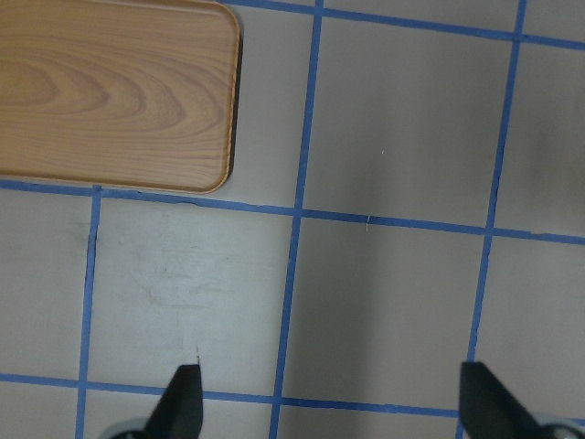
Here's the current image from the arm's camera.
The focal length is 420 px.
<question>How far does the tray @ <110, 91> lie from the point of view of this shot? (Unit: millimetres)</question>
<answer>Around 496 mm.</answer>
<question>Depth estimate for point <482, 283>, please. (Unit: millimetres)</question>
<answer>It's about 535 mm away.</answer>
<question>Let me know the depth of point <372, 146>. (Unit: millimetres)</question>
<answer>516 mm or so.</answer>
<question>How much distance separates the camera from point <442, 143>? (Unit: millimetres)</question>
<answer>Depth: 519 mm.</answer>
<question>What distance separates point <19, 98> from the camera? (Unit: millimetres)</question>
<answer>The depth is 492 mm.</answer>
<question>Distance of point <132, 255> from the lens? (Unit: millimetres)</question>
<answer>513 mm.</answer>
